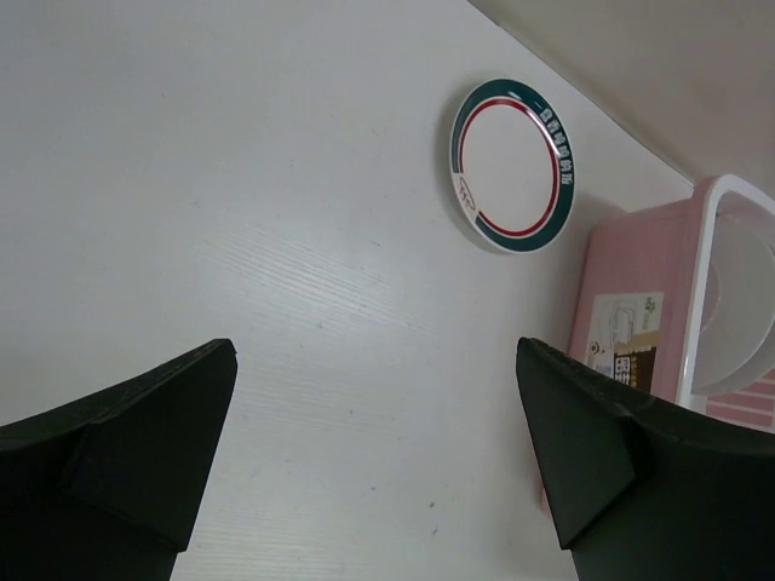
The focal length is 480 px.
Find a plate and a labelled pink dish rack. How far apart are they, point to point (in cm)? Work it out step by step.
Plate: at (512, 170), depth ≈ 49.7 cm
Labelled pink dish rack: at (660, 326), depth ≈ 44.7 cm
Difference across the image ≈ 20.6 cm
Depth difference = 49.7 − 44.7 = 5.0 cm
Distance = √(difference across the image² + depth difference²) = √(20.6² + 5.0²) = 21.2 cm
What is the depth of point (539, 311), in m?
0.525
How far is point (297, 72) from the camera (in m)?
0.379
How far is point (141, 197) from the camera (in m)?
0.322
